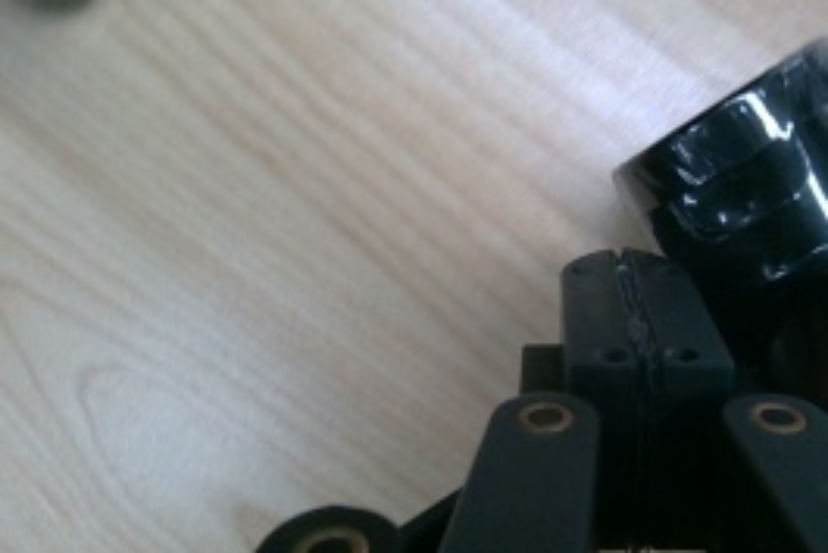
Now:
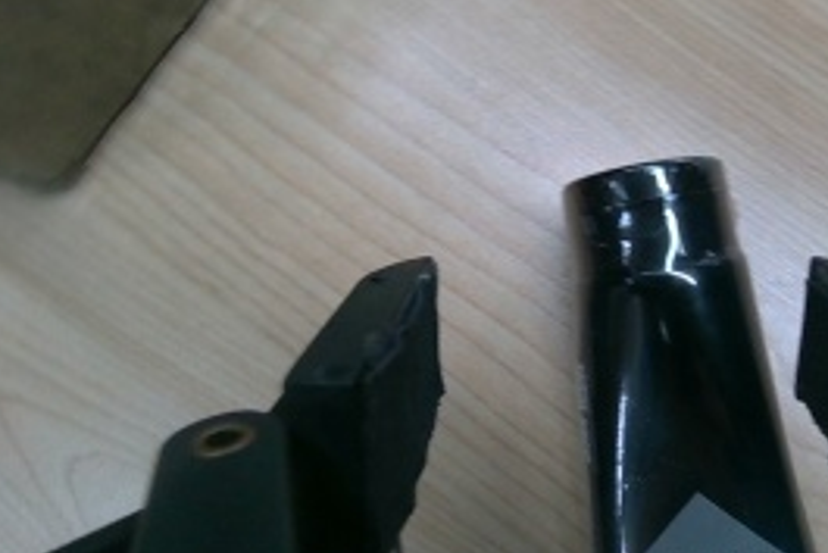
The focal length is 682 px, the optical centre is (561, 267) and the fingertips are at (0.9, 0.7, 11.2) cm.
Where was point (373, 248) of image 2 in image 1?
[493, 115]
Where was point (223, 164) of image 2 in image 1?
out of view
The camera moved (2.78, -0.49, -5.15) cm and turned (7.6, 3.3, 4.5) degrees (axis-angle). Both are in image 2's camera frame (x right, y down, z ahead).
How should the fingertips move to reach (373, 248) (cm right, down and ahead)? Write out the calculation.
Match in image 1: (493, 115)
Lens distortion: small
Without the rotation = (493, 115) rotated by (-7.6, -3.3, -4.5) degrees = (447, 214)
Parallax in x = 447 - 373 = 74 px
Pixels from centre = 447 - 561 = -114 px
Depth = (focal length * move right - pixels from centre * move ahead) / parallax = (682 * 2.78 - (-114) * (-5.15)) / 74 = (1895.96 - 587.1) / 74 = 1308.86 / 74 = 17.7 cm
Right of the camera = (x - centre x) * depth / focal length = (373 - 561) * 17.7 / 682 = -4.9 cm
Down from the camera = (y - centre y) * depth / focal length = (248 - 267) * 17.7 / 682 = -0.5 cm
From the fingertips = (right, down, depth) - fingertips = (-4.9, -0.5, 17.7) - (0.9, 0.7, 11.2) = (-5.8, -1.2, 6.5) cm
Between the fingers? no
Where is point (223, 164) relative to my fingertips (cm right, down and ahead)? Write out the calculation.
Match in image 1: out of view, so can't triangulate
Depth by eye ≈ 18.8 cm
Right of the camera = (x - centre x) * depth / focal length = (223 - 561) * 18.8 / 682 = -9.3 cm
Down from the camera = (y - centre y) * depth / focal length = (164 - 267) * 18.8 / 682 = -2.8 cm
From the fingertips = (right, down, depth) - fingertips = (-9.3, -2.8, 18.8) - (0.9, 0.7, 11.2) = (-10.2, -3.5, 7.6) cm
Between the fingers? no
